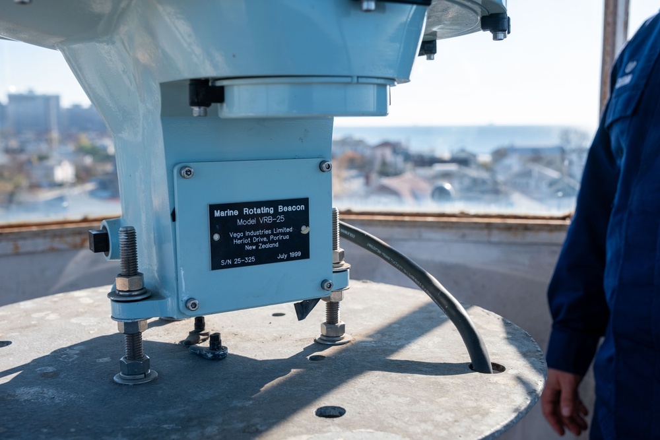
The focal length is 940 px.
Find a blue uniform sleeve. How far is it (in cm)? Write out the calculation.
Position in the image: (584, 266)
Edge pixels: (568, 371), (604, 113)
Apparent size = sqrt((604 - 568)^2 + (371 - 113)^2) = 260 px
Actual size ≈ 41.1 cm
Distance from the camera = focal length * actual size / apparent size = 940 * 41.1 / 260 = 148.6 cm
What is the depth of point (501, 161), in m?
2.069
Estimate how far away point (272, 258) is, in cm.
112.1
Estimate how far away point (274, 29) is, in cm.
97.7
